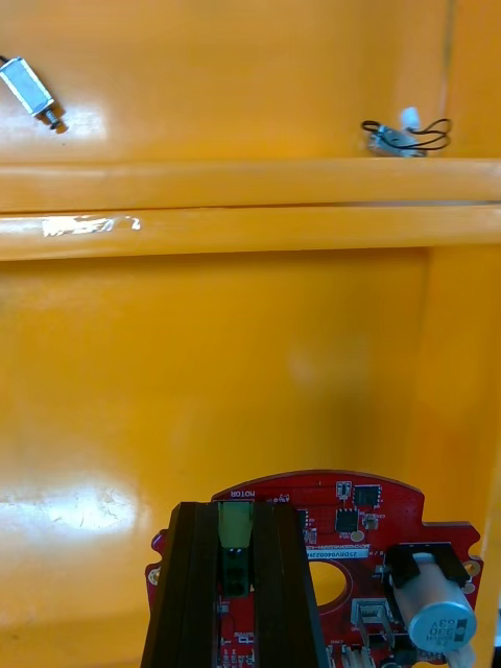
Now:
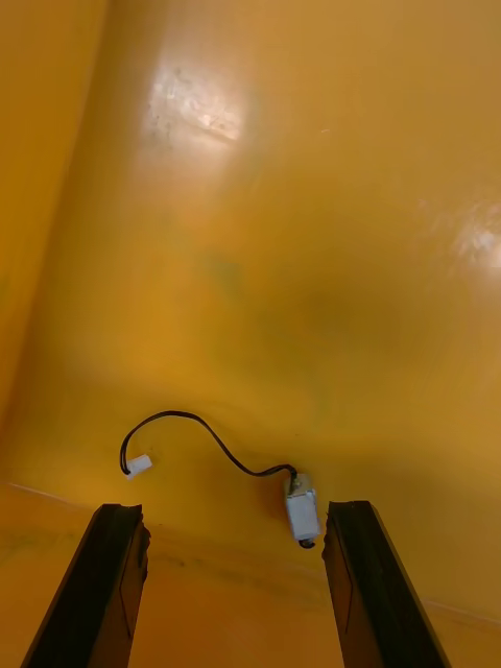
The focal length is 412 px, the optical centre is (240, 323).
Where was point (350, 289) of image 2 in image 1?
out of view
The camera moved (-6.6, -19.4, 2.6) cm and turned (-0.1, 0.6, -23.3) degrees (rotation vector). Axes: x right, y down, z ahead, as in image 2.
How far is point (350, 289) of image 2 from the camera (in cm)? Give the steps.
In image 1: out of view, so can't triangulate
Depth by eye ≈ 12.9 cm
